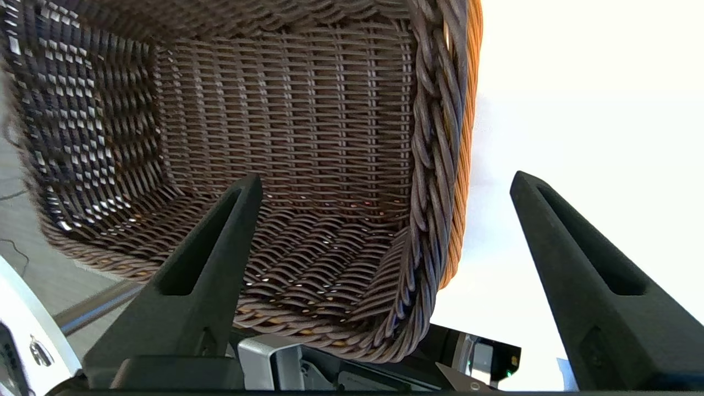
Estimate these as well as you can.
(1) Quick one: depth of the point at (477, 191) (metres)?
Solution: 0.343
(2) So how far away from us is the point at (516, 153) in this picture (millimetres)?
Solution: 321
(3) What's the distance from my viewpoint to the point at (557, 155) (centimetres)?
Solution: 30.6
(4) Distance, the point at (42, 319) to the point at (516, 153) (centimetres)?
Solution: 82.0
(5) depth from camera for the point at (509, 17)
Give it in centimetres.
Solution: 29.5
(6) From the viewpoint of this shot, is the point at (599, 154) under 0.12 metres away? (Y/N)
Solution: N
